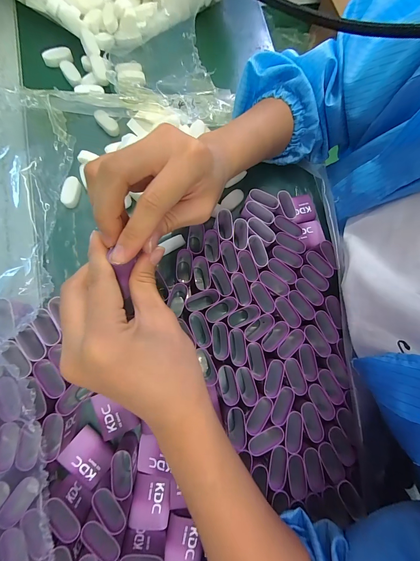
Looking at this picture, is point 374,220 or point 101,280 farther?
point 374,220

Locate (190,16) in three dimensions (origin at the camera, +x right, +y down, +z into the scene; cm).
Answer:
(-2.7, -37.0, 35.1)

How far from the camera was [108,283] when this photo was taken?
0.148 m

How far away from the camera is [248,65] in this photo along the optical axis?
257 mm

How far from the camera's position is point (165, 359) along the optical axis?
144 millimetres

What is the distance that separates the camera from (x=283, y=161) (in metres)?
0.307

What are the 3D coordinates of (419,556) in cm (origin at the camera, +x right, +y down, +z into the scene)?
(12.5, 16.4, 14.9)

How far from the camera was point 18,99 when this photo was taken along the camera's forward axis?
0.255m

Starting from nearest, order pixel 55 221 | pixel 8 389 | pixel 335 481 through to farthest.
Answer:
1. pixel 8 389
2. pixel 335 481
3. pixel 55 221

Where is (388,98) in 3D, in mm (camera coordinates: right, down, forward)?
(159, -162, 223)

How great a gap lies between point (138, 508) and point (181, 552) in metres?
0.052

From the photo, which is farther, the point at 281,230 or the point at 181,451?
the point at 281,230

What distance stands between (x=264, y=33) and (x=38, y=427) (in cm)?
61.1

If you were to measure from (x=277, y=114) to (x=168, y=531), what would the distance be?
411 mm

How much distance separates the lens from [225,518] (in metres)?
0.145

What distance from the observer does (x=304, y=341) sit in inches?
9.67

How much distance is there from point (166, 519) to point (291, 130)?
39.7 cm

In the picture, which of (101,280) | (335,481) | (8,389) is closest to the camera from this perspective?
(101,280)

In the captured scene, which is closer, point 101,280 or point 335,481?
point 101,280

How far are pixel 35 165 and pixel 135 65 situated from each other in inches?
7.11

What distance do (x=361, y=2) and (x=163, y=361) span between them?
1.192 ft

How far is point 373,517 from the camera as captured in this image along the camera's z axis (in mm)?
180

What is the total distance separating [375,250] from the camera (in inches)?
9.20
